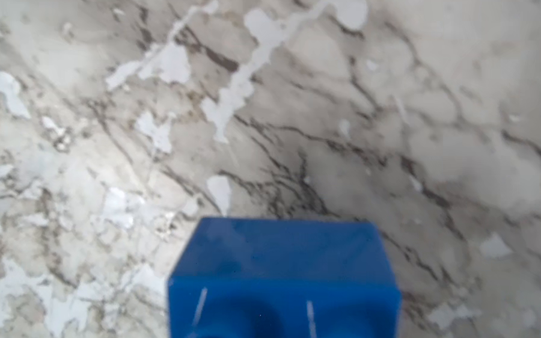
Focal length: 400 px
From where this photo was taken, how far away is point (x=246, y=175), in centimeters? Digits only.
9.4
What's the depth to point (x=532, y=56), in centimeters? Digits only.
8.2
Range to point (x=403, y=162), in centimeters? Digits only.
9.1
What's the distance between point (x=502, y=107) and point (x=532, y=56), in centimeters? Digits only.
1.1
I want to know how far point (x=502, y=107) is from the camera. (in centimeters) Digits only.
8.6
